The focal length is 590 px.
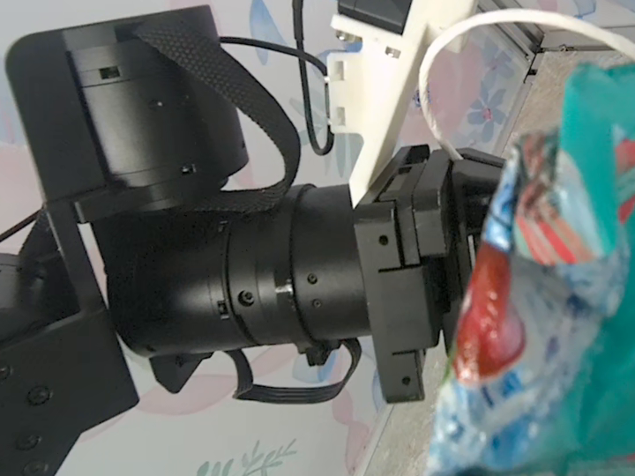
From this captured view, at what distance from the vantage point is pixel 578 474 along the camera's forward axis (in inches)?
3.14

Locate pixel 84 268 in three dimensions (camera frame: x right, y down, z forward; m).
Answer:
(-0.073, 0.008, 0.222)

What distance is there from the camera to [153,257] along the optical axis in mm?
244

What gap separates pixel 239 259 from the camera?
0.762 ft

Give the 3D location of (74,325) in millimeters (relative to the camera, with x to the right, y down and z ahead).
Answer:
(-73, 24, 216)

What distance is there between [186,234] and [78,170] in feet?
0.137

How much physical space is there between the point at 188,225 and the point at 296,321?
0.054 metres

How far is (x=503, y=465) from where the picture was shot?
0.247 feet

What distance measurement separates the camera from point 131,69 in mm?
213

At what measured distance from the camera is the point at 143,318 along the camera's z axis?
24.6 cm

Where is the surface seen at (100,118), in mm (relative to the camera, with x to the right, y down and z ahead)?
(-69, -39, 217)

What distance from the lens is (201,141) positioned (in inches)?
8.90

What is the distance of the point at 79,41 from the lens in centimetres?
21.3

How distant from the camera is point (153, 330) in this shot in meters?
0.247
